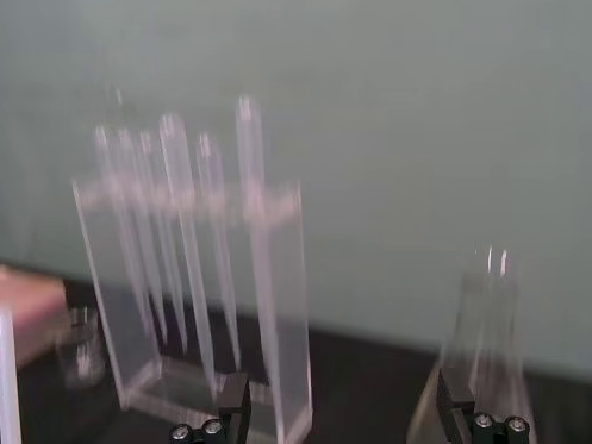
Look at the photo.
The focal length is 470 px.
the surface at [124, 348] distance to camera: 15.0 in
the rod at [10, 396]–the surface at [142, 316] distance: 7.3 in
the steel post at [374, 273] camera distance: no steel post visible
